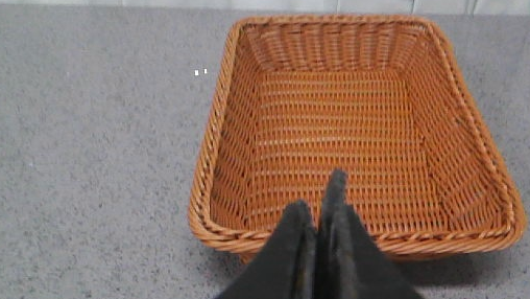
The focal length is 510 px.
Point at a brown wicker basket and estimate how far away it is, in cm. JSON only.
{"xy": [363, 95], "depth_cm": 58.0}
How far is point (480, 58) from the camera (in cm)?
68.3
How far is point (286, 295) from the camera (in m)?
0.08
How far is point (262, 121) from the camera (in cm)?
53.9
